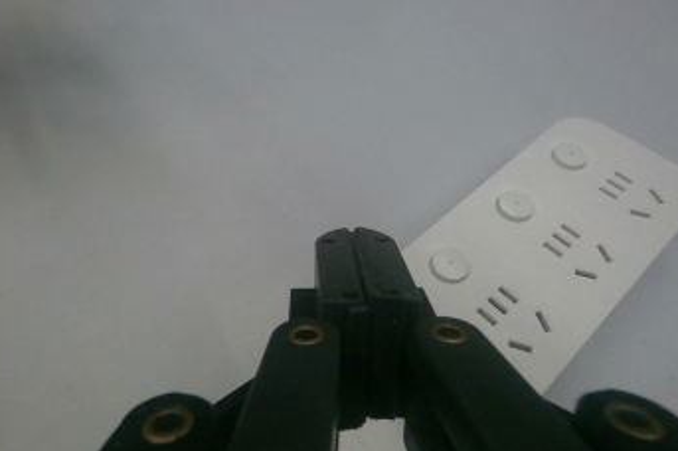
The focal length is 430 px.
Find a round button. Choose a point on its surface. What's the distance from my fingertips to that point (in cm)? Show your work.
Where the fingertips would meet: at (339, 270), depth ≈ 11.2 cm
Round button: at (449, 264), depth ≈ 16.0 cm
Forward = object depth − fingertip depth = 16.0 − 11.2 = 4.8 cm
Right of the fingertips ≈ 4.5 cm
Down from the fingertips ≈ 0.1 cm
Total distance = √(forward² + right² + down²) = √(4.8² + 4.5² + 0.1²) = 6.6 cm
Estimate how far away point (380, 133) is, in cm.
24.6
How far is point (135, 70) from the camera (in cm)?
28.5
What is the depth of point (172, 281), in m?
0.20
